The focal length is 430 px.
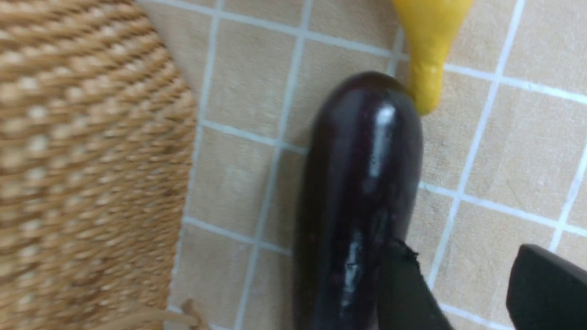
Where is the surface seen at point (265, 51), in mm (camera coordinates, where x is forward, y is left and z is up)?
(194, 12, 51)

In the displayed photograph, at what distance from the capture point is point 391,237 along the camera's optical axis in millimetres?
147

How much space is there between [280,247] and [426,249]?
0.067 metres

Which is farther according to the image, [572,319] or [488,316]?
[488,316]

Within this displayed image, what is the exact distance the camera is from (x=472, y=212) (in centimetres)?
17.8

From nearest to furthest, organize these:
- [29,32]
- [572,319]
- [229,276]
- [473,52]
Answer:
1. [572,319]
2. [29,32]
3. [473,52]
4. [229,276]

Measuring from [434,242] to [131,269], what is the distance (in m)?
0.128

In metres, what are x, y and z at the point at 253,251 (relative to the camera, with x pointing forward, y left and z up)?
(0.207, 0.020, -0.042)

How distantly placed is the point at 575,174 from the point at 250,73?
0.141m

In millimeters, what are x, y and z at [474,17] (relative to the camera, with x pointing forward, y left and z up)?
(169, -71, 58)

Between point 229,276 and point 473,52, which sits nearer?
point 473,52

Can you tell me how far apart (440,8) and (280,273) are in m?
0.133

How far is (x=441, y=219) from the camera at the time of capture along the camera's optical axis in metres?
0.182

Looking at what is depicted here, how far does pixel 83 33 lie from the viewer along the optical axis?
14.0 centimetres

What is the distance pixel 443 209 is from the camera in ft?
0.595

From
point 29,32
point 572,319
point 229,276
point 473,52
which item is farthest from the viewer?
point 229,276

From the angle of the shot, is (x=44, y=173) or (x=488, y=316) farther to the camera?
(x=488, y=316)

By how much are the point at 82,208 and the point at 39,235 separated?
0.055 feet

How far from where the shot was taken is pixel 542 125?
168 millimetres

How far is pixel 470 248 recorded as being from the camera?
18.0cm

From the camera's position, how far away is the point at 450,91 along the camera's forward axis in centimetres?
17.5

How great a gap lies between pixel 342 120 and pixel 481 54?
70 millimetres

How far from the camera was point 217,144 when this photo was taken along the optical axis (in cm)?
20.6
